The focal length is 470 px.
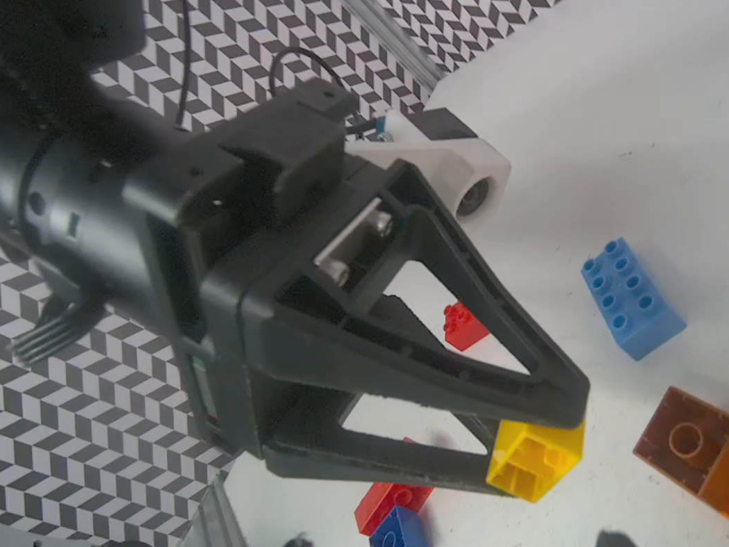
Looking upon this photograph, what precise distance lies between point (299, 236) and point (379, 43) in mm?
773

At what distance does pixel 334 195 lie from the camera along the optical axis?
0.394ft

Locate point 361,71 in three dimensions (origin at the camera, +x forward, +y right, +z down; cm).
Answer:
(78.8, 0.4, -31.2)

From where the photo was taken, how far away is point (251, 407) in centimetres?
12.6

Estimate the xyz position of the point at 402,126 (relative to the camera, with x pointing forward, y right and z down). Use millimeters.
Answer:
(193, 18, -56)

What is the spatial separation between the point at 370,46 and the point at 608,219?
61.8cm

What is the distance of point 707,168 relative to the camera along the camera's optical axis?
241mm

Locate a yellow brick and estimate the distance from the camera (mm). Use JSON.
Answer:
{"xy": [534, 462], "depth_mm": 114}

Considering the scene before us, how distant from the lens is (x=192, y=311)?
0.115 meters

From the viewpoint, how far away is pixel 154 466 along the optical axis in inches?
26.35

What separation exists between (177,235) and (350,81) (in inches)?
29.03

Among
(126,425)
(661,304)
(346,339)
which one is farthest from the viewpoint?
(126,425)

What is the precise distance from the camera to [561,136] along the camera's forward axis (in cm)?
36.8

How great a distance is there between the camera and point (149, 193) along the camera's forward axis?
0.097m

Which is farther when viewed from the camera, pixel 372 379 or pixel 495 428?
pixel 495 428

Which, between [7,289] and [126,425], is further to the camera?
[126,425]

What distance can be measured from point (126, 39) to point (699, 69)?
0.324m

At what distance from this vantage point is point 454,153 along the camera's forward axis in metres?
0.180
